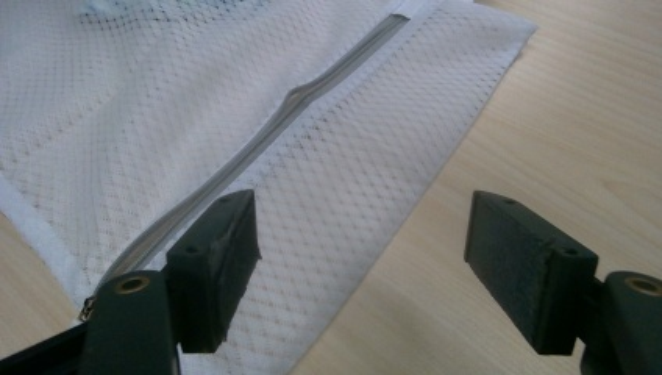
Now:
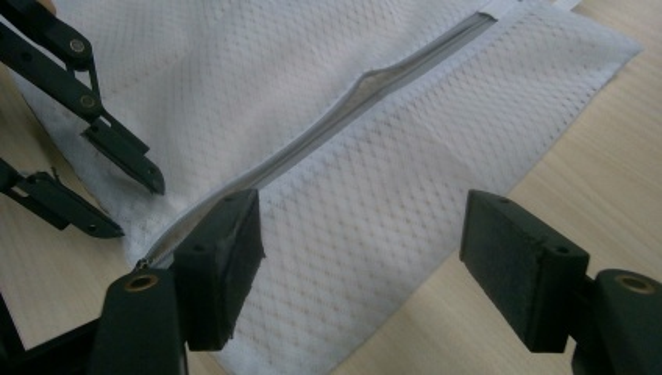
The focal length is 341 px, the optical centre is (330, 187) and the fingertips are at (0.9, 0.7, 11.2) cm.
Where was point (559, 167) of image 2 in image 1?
[482, 142]
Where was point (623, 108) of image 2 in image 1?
[531, 80]
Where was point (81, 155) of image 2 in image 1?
[20, 210]
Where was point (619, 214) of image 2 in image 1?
[540, 176]
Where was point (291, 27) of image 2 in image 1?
[215, 50]
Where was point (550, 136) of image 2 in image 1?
[469, 115]
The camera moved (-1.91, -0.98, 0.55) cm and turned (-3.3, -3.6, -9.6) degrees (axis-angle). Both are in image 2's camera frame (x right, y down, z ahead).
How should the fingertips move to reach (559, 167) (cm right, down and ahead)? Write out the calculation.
Match in image 1: (482, 142)
Lens distortion: small
With the camera's turn undone = (482, 142) rotated by (3.3, 3.6, 9.6) degrees = (517, 149)
Disparity in x = 517 - 559 = -42 px
Pixels from centre = 517 - 330 = 187 px
Depth = (focal length × move right - pixels from centre × move ahead) / disparity = (341 × (-1.91) - 187 × 0.55) / (-42) = (-651.31 - 102.85) / (-42) = -754.16 / (-42) = 18.0 cm
Right of the camera = (x - centre x) × depth / focal length = (559 - 330) × 18.0 / 341 = 12.1 cm
Down from the camera = (y - centre y) × depth / focal length = (167 - 187) × 18.0 / 341 = -1.1 cm
Offset = (right, down, depth) - fingertips = (12.1, -1.1, 18.0) - (0.9, 0.7, 11.2) = (11.2, -1.8, 6.8) cm
If I closed now, would that point be between the fingertips? no
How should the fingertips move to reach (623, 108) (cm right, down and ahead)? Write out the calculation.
Match in image 1: (531, 80)
Lens distortion: small
With the camera's turn undone = (531, 80) rotated by (3.3, 3.6, 9.6) degrees = (583, 92)
Disparity in x = 583 - 623 = -40 px
Pixels from centre = 583 - 330 = 253 px
Depth = (focal length × move right - pixels from centre × move ahead) / disparity = (341 × (-1.91) - 253 × 0.55) / (-40) = (-651.31 - 139.15) / (-40) = -790.46 / (-40) = 19.8 cm
Right of the camera ≈ 17.2 cm
Down from the camera ≈ -4.6 cm
Offset = (right, down, depth) - fingertips = (17.2, -4.6, 19.8) - (0.9, 0.7, 11.2) = (16.3, -5.3, 8.6) cm
If I closed now, would that point be between the fingertips? no
